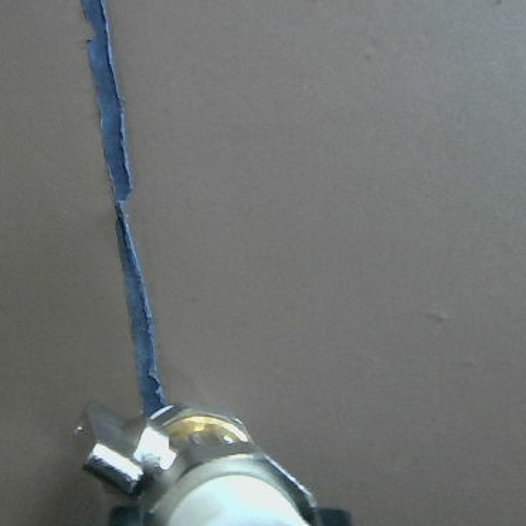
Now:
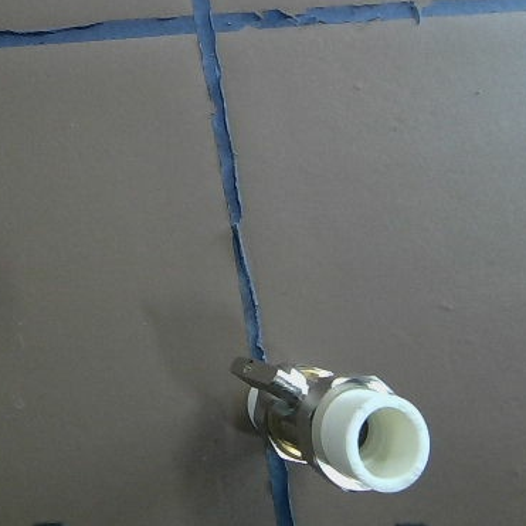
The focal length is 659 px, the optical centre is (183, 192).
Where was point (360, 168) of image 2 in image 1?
[314, 116]
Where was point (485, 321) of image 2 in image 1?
[495, 334]
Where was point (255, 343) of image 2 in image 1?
[148, 372]
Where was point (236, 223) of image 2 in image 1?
[120, 200]
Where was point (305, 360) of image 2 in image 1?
[218, 395]
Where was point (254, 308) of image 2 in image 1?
[146, 322]
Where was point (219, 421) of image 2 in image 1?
[90, 481]
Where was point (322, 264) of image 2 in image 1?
[251, 257]
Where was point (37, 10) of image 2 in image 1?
out of view
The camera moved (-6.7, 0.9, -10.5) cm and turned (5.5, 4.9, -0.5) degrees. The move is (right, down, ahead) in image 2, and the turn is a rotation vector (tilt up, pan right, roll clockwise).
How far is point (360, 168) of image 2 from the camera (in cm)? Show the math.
Match in image 1: (314, 116)
Lens distortion: small
Without the rotation = (314, 116) rotated by (-5.5, -4.9, 0.5) degrees = (256, 181)
Parallax in x = 256 − 360 = -104 px
Pixels from centre = 256 − 183 = 73 px
Depth = (focal length × move right − pixels from centre × move ahead) / parallax = (659 × (-6.7) − 73 × (-10.5)) / (-104) = (-4415.3 − (-766.5)) / (-104) = -3648.8 / (-104) = 35.1 cm
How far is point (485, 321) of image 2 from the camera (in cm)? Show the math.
Match in image 1: (495, 334)
Lens distortion: small
Without the rotation = (495, 334) rotated by (-5.5, -4.9, 0.5) degrees = (434, 398)
Parallax in y = 398 − 321 = 77 px
Pixels from centre = 398 − 192 = 206 px
Depth = (focal length × move down − pixels from centre × move ahead) / parallax = (659 × 0.9 − 206 × (-10.5)) / 77 = (593.1 − (-2163)) / 77 = 2756.1 / 77 = 35.8 cm
